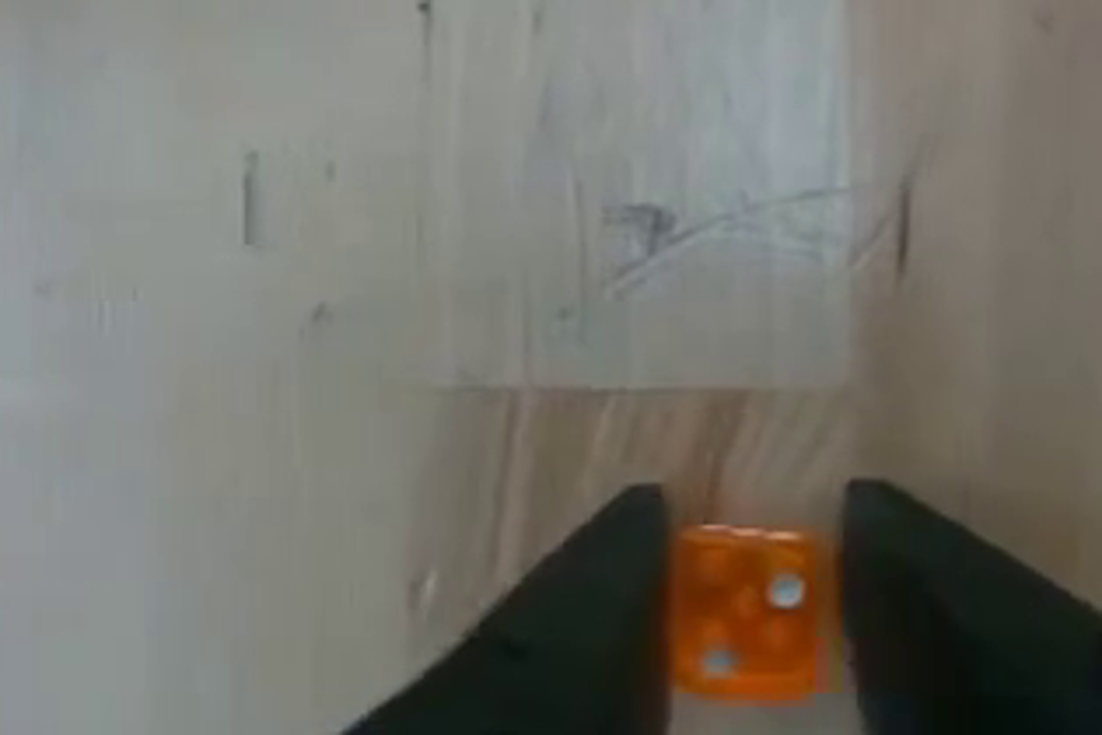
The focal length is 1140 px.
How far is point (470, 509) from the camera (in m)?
0.107
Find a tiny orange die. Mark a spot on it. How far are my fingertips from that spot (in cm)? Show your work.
Where the fingertips would meet: pixel (762, 522), depth ≈ 11.0 cm
Tiny orange die: pixel (746, 614), depth ≈ 10.3 cm
Forward = object depth − fingertip depth = 10.3 − 11.0 = -0.7 cm
Right of the fingertips ≈ -0.2 cm
Down from the fingertips ≈ 0.7 cm
Distance = √(forward² + right² + down²) = √((-0.7)² + (-0.2)² + 0.7²) = 1.0 cm
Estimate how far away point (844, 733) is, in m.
0.106
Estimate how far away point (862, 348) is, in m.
0.106
